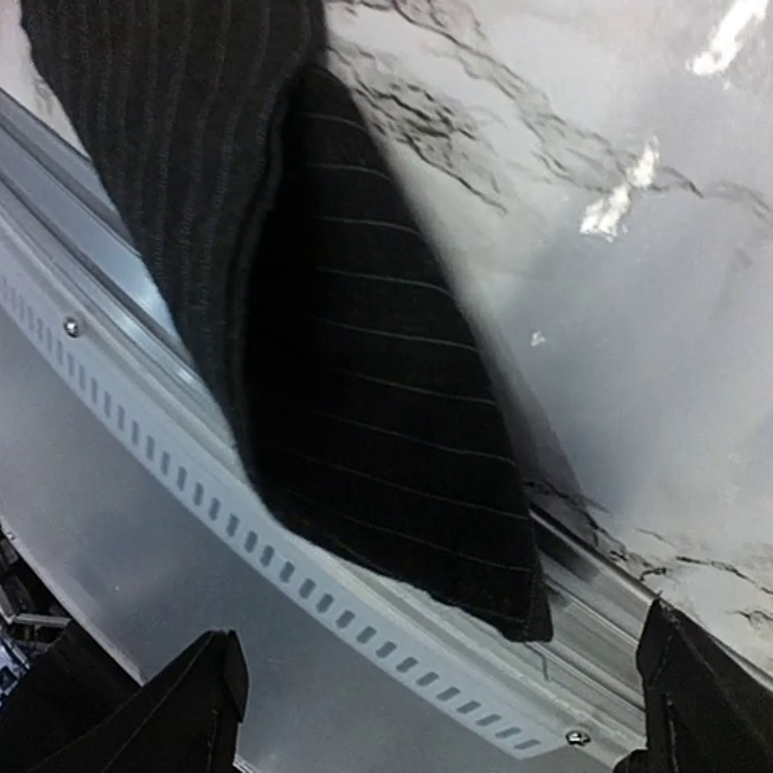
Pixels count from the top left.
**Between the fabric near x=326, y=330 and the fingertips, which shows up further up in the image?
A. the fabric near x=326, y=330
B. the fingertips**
A

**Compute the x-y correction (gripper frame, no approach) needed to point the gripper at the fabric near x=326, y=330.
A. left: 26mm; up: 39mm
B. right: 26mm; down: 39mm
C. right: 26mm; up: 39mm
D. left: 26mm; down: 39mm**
A

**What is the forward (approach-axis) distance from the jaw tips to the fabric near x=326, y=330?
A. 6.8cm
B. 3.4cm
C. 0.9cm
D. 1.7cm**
A

